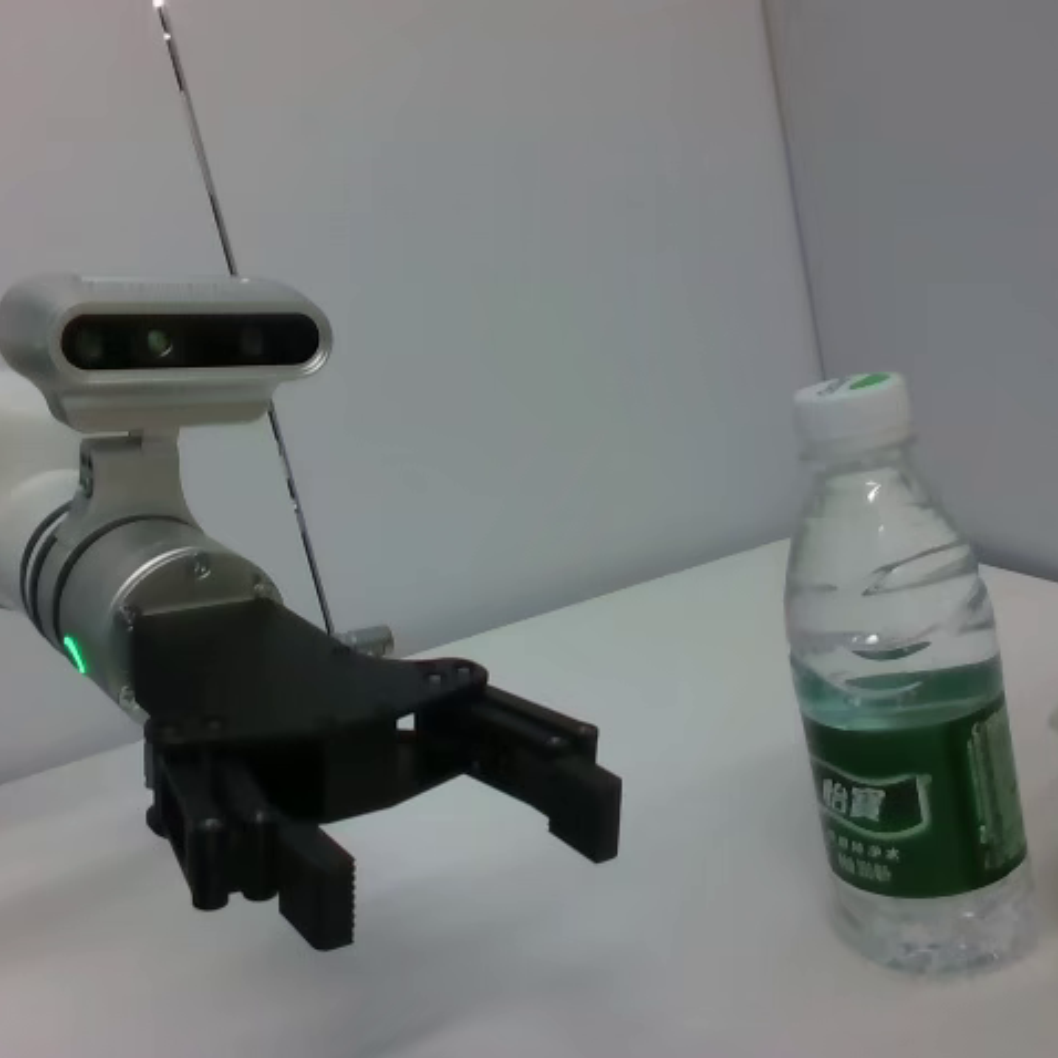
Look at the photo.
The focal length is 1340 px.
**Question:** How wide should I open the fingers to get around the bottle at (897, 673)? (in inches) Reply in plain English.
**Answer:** A gripper closing on the bottle at (897, 673) needs an opening of about 2.2 in.

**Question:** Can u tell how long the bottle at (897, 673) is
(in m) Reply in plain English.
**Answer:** The actual length of the bottle at (897, 673) is close to 0.177 m.

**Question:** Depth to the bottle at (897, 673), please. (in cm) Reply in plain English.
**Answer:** The bottle at (897, 673) appears at a camera distance of 37.6 cm.

